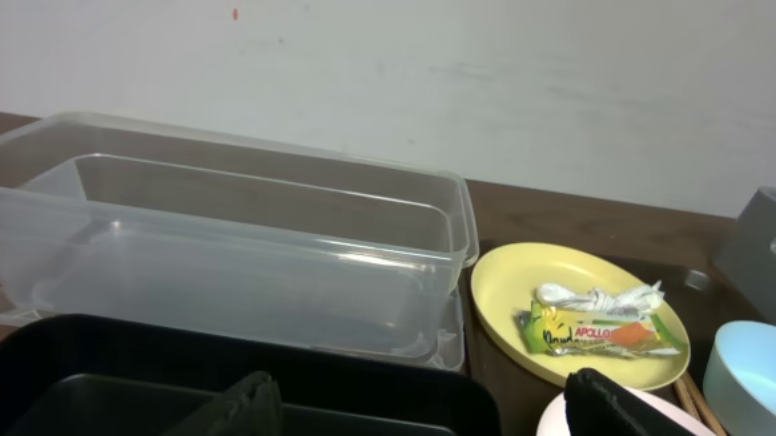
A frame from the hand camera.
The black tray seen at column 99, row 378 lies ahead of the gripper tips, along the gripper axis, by 12.4 cm.
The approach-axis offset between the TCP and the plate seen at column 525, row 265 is 30.4 cm.
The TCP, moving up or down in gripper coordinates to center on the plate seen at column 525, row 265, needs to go 13.9 cm down.
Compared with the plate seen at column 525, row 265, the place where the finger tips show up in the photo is lower.
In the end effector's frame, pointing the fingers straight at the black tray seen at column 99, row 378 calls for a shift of 19.3 cm left and 11.7 cm down.
